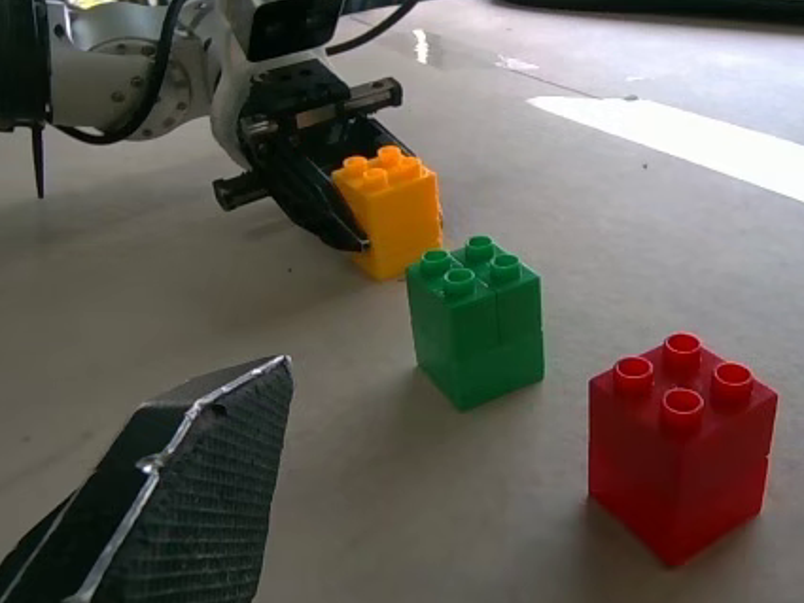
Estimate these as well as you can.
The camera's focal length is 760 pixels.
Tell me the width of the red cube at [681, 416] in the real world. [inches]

About 1.9 in

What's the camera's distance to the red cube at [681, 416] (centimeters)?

About 15.2 cm

